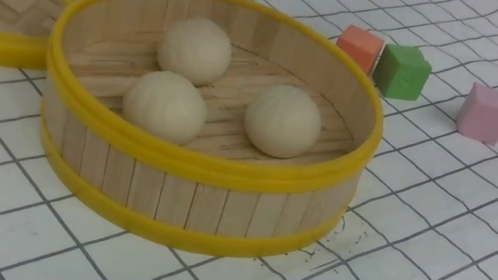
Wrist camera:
> To keep a tool well away from the pink cube at [487, 109], on which side of the green block at [403, 69] should it wait, left or right in the image?
left
> If you number the objects in this photo along a horizontal line so that the green block at [403, 69] gets a smaller number than the pink cube at [487, 109], do you start counting from the right or left?
left
